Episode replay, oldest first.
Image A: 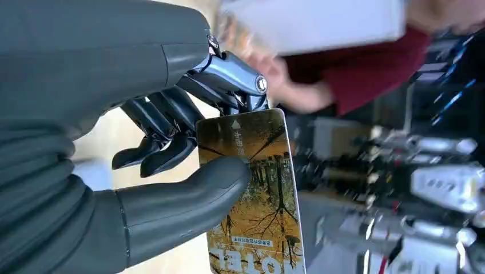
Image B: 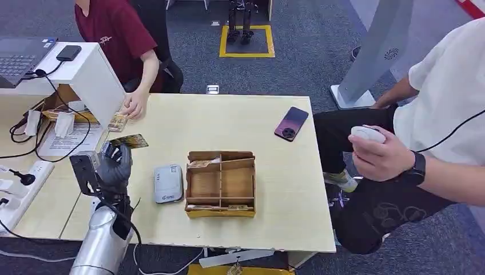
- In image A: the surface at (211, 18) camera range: 38.5 cm
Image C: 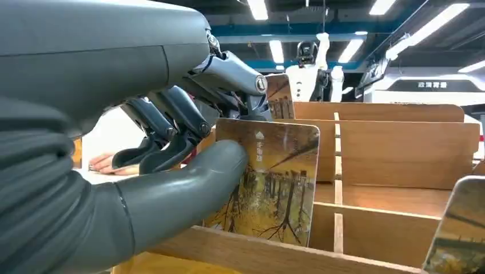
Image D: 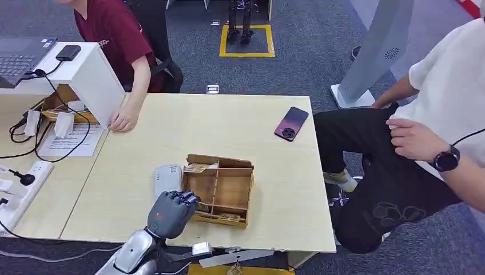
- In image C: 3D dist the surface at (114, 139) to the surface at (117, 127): 3.2 cm
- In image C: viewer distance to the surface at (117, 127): 58.6 cm
